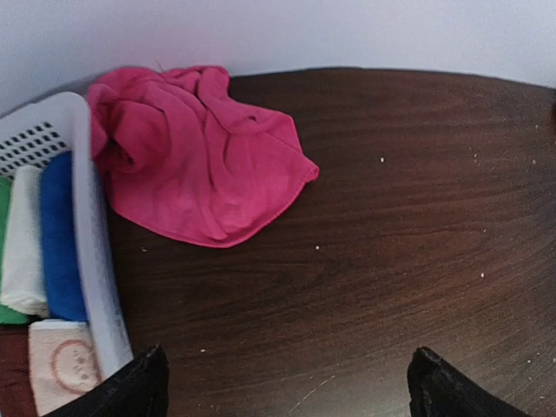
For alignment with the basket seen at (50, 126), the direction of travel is left.
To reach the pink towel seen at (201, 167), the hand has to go left.
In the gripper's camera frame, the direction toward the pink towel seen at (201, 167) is up.
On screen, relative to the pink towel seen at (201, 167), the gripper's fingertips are lower.
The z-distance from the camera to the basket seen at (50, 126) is 7.5 in.
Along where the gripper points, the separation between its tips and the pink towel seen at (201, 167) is 7.4 in.
